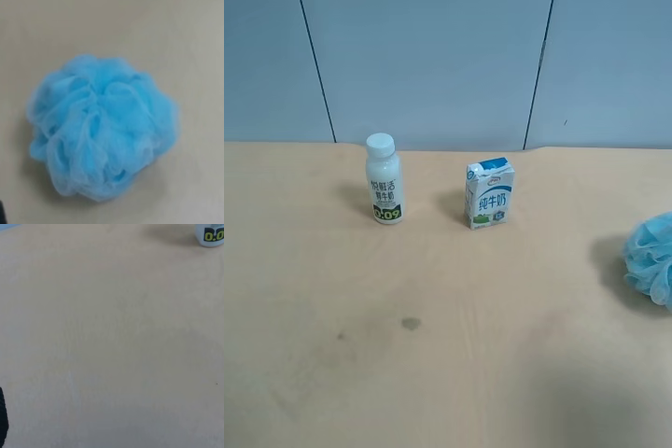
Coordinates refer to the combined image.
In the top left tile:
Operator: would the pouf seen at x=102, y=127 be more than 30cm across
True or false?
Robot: false
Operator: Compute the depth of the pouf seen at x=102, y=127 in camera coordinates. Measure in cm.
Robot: 35.3cm
